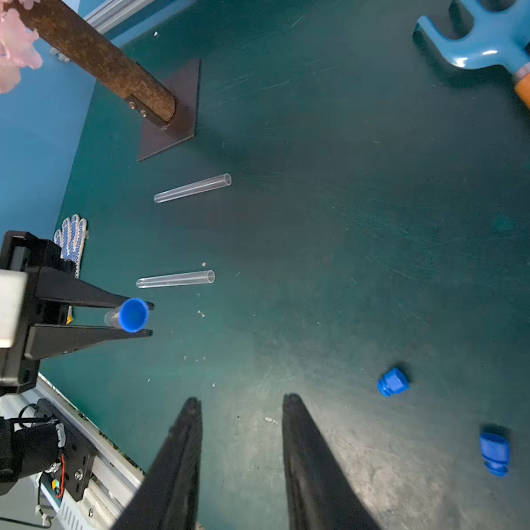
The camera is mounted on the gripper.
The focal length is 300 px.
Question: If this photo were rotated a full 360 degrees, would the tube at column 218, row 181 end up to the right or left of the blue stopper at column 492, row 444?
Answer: Left

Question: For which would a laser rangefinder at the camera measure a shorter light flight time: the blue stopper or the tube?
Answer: The blue stopper

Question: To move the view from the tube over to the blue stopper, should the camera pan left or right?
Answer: Right

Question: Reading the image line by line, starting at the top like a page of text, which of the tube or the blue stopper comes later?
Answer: The blue stopper

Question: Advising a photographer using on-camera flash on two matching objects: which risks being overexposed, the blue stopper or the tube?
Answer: The blue stopper

